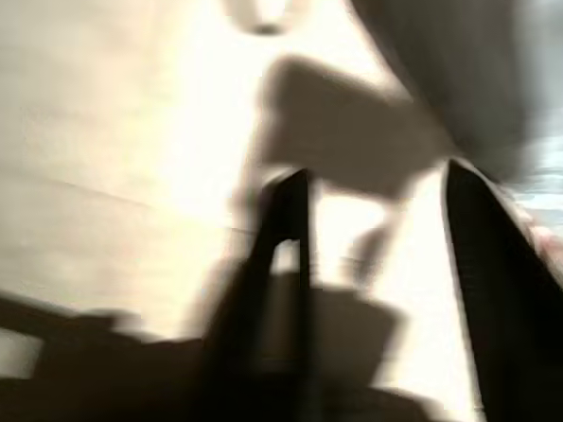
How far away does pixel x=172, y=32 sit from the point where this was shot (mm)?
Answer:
Pixel x=172, y=32 sits about 435 mm away.
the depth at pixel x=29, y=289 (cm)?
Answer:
It's 58.2 cm away.
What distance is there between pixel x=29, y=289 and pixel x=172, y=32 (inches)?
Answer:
About 11.4 in, straight-line.
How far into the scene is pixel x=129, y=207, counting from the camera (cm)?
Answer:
Maybe 52.2 cm.
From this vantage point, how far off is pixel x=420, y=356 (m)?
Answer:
I'd estimate 0.597 m.
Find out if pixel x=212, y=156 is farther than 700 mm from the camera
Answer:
no
